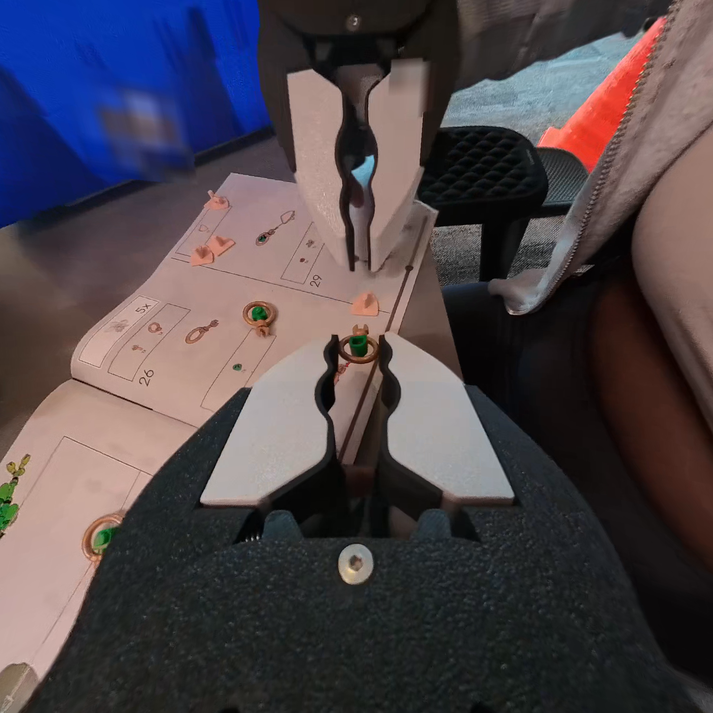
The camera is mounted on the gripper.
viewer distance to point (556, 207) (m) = 0.303
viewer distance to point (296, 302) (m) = 0.193
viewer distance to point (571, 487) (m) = 0.064
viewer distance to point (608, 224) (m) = 0.184
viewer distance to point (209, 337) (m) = 0.186
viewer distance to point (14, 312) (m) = 0.207
